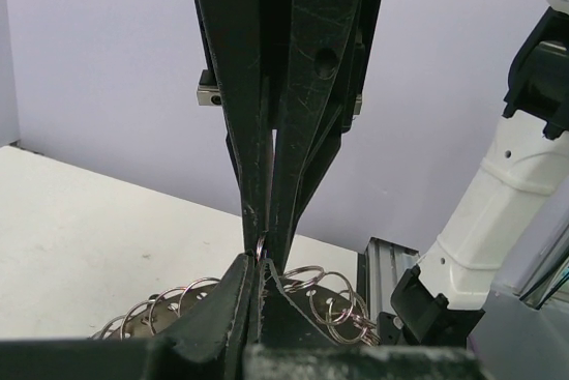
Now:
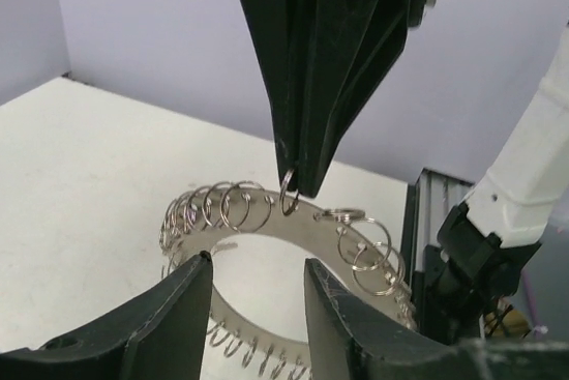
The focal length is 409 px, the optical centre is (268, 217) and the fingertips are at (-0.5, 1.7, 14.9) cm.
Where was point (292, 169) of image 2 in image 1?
[263, 236]
